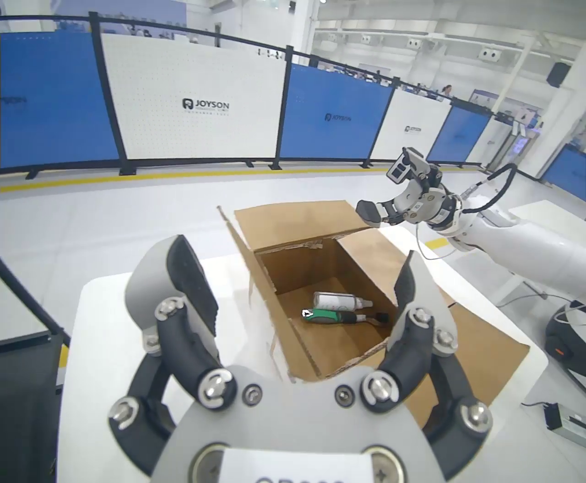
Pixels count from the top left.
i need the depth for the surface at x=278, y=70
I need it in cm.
204 centimetres.
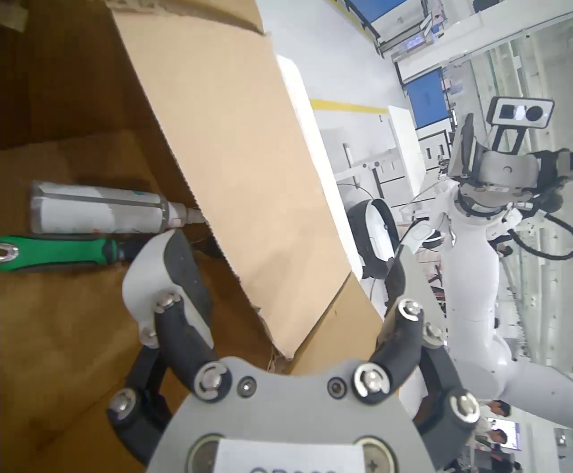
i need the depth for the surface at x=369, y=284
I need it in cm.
221 centimetres.
